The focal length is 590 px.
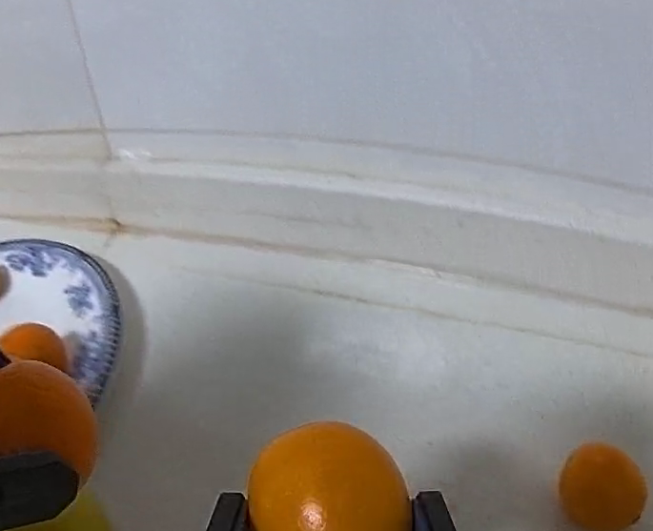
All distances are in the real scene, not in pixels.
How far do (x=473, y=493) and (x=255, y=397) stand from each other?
0.331 ft

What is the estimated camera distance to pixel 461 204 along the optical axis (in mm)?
275

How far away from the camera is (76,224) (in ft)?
1.196

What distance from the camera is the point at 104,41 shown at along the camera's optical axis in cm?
28.8

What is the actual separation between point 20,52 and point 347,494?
0.331 meters

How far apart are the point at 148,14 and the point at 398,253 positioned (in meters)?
0.179

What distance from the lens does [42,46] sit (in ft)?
0.986

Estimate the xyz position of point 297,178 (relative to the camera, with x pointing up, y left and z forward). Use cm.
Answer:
(4.5, 1.5, 30.1)

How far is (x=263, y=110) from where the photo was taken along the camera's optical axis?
290 millimetres

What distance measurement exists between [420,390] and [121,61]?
0.754ft

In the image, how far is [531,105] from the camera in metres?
0.244

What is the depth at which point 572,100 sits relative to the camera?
236 mm

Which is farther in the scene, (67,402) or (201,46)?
(201,46)

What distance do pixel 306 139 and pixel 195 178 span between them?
66mm

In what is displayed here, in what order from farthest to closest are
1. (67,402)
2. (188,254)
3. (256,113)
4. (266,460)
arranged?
(188,254) → (256,113) → (67,402) → (266,460)

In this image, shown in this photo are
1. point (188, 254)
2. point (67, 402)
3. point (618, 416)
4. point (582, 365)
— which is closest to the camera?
point (67, 402)

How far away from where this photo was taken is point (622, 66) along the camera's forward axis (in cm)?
21.7

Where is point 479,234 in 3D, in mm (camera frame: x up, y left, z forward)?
(16, -74, 279)

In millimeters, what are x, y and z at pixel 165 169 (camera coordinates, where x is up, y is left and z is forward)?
(56, 90, 322)

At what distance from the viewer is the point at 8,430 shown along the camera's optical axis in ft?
0.412

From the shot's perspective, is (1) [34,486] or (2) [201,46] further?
(2) [201,46]

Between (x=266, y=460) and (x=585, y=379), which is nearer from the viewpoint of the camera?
(x=266, y=460)

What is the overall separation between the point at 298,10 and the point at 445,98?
0.077 metres
